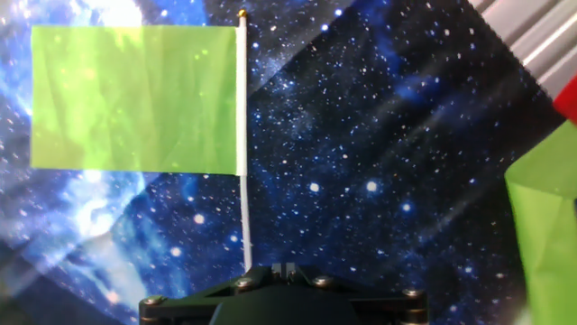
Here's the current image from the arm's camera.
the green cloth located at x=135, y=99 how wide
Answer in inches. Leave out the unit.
5.2
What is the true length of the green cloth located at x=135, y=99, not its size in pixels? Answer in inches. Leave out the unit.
7.6
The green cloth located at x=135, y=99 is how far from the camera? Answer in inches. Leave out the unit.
15.2
